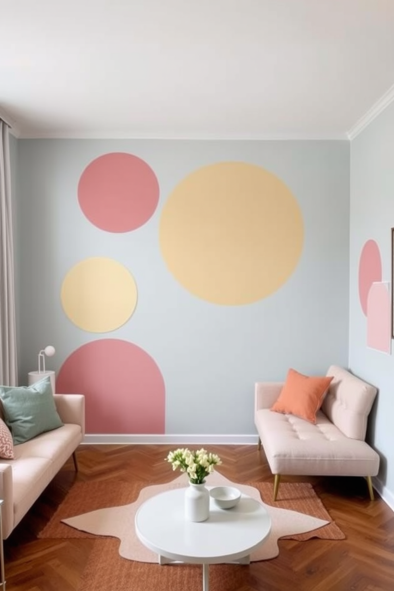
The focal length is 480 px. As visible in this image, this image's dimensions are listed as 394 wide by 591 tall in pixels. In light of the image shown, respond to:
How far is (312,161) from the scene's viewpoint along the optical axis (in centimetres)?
442

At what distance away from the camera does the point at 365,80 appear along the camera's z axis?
324 centimetres

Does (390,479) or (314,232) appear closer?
(390,479)

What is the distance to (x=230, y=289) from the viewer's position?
441cm

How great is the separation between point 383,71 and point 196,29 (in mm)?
1300

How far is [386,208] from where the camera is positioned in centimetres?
351

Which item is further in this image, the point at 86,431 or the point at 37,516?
the point at 86,431

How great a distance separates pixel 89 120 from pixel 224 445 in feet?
10.2

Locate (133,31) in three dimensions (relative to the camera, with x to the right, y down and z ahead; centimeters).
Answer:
(-35, -145, 263)

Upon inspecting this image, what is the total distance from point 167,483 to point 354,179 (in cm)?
302

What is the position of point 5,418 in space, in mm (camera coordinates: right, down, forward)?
(-1318, 850, 3299)

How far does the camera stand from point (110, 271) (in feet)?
14.5

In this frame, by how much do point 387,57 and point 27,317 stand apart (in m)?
3.53

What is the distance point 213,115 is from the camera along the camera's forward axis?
3.92 meters

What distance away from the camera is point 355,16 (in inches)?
96.5

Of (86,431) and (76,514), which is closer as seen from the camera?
(76,514)

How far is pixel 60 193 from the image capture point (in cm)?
442

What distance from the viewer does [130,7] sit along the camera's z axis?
2.39m

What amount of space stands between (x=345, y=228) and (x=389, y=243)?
1.00 metres

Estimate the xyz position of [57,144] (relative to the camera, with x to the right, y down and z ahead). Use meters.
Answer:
(-1.28, -1.39, 4.41)

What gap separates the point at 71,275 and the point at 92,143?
123 centimetres
